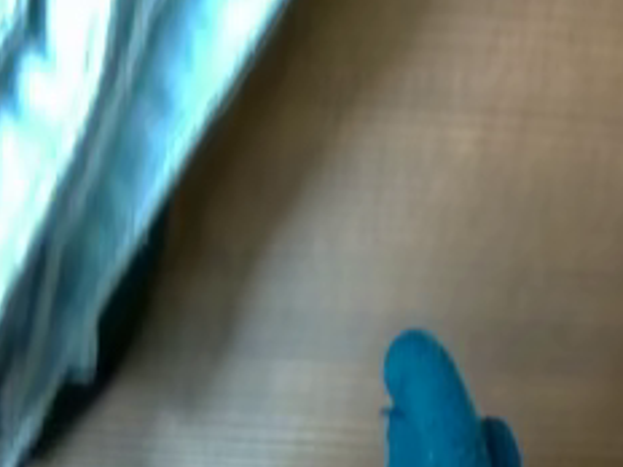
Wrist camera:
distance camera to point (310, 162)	9.2 in
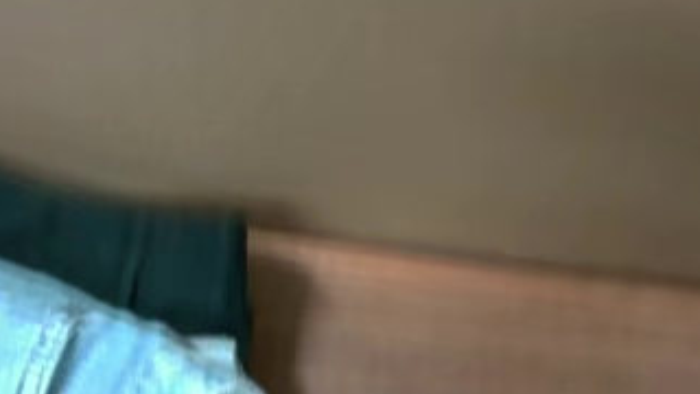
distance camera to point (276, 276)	14.5 in
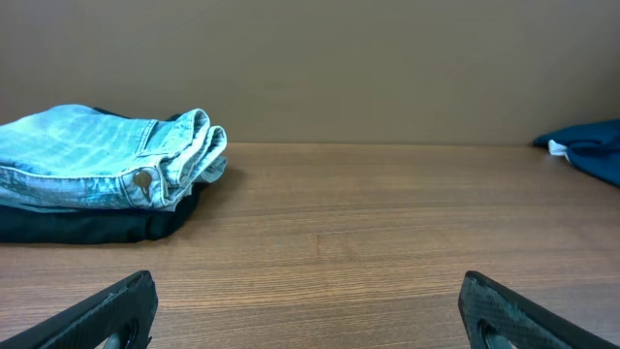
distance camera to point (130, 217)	13.3 in
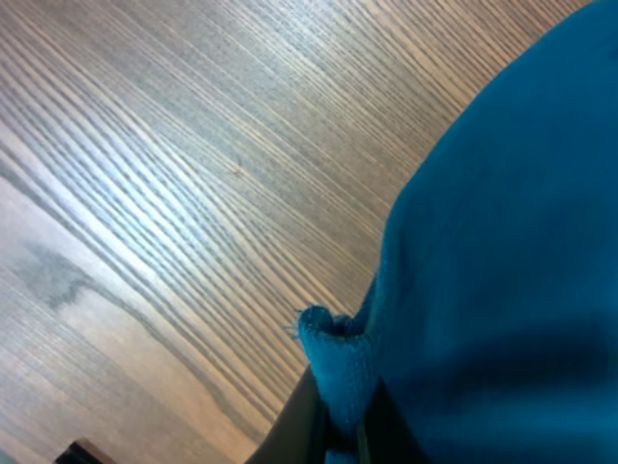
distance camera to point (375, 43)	8.3 in
